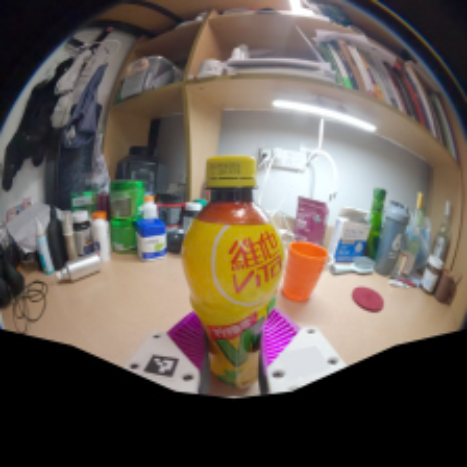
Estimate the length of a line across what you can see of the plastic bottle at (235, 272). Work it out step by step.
Actual size ≈ 4.7 cm
Edge pixels: (184, 272), (282, 272)
Size in pixels = 282 − 184 = 98 px
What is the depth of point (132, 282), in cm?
29.6
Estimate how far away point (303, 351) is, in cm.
7.3
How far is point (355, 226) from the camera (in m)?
0.432
